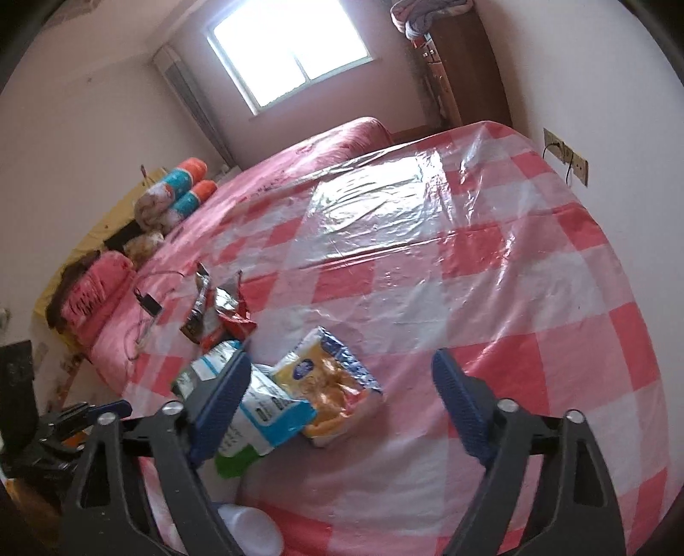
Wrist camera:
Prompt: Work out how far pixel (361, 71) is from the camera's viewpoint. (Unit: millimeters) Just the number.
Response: 1820

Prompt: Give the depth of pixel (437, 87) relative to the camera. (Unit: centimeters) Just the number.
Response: 154.3

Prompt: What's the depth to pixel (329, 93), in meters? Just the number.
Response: 2.039

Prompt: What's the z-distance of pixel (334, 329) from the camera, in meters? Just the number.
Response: 0.198

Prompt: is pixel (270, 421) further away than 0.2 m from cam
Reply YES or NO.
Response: NO

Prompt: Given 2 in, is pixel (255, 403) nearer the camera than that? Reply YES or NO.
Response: NO

